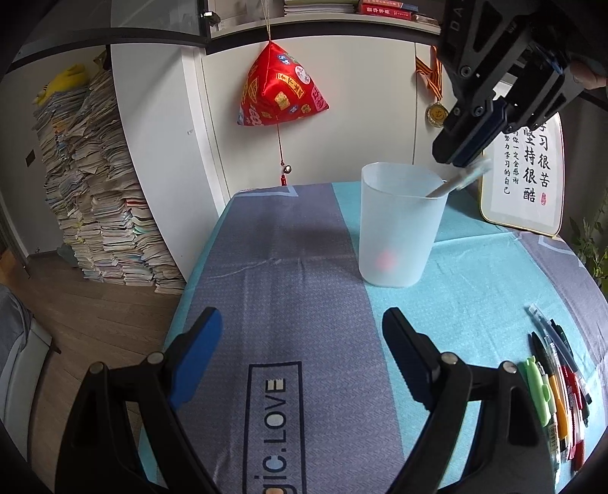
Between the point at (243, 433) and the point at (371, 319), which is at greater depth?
The point at (371, 319).
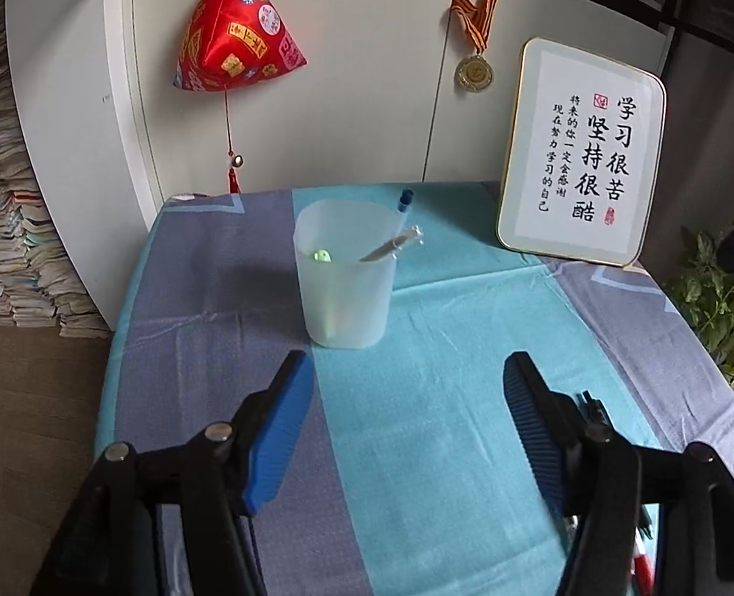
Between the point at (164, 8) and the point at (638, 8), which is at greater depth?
The point at (638, 8).
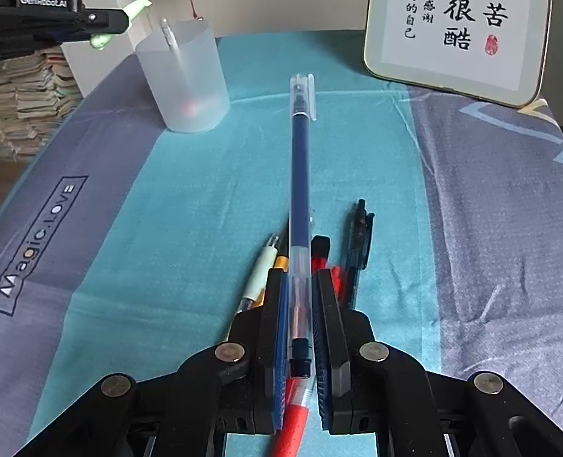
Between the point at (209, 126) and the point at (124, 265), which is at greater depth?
The point at (209, 126).
